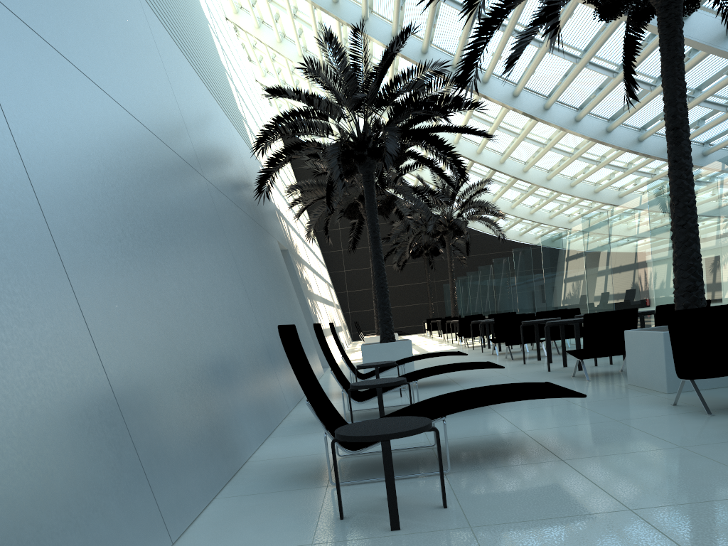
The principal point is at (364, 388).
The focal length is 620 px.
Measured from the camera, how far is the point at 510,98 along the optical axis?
17755 millimetres

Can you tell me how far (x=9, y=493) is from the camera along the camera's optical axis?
7.40 ft

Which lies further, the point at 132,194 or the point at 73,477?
the point at 132,194

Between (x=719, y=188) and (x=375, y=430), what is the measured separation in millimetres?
7112

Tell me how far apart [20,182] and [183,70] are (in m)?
7.39

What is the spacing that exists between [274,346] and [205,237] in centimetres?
239

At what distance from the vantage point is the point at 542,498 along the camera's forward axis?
3527mm

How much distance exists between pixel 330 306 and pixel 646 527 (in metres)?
24.3

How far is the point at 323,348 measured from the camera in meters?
6.90

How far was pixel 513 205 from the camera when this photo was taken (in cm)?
2945

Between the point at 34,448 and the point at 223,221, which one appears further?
the point at 223,221

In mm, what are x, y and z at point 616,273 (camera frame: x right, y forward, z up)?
(4762, 11679, 2167)

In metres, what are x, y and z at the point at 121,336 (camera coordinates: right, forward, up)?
(-1.46, 3.72, 0.31)

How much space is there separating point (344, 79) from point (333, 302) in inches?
740

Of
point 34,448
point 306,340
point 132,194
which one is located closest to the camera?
point 34,448

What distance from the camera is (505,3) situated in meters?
7.30

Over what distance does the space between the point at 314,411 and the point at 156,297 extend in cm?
150

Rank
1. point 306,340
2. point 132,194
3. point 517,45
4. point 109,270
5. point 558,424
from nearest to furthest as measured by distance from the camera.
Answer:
point 109,270
point 132,194
point 558,424
point 517,45
point 306,340

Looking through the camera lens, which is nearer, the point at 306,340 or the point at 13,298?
the point at 13,298

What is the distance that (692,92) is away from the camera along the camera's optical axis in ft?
49.5

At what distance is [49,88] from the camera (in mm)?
3931

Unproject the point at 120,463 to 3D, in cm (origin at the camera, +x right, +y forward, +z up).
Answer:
(-124, 316, -39)

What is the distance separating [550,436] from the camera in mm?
5076
